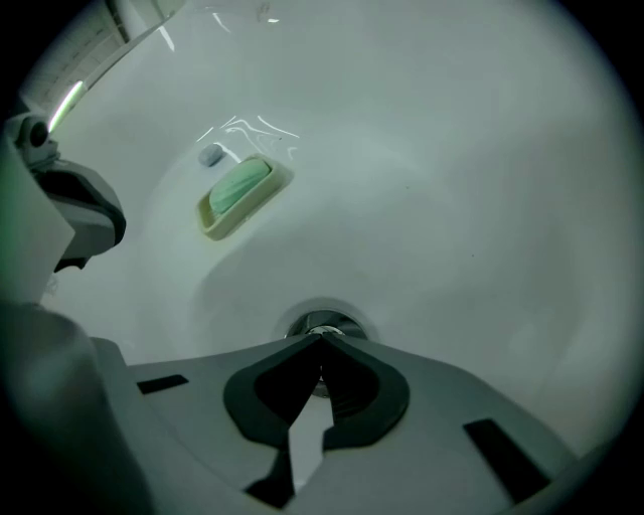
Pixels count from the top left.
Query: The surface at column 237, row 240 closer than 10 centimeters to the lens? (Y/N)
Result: N.
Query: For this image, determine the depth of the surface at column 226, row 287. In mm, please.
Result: Around 149 millimeters.
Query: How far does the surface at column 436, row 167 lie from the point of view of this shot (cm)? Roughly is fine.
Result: Maybe 13 centimeters.
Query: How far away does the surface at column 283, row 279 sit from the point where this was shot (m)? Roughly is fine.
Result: Roughly 0.14 meters from the viewpoint.
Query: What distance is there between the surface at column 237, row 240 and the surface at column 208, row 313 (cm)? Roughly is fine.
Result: It comes to 9 centimeters.
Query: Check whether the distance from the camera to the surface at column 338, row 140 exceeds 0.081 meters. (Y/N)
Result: Y.
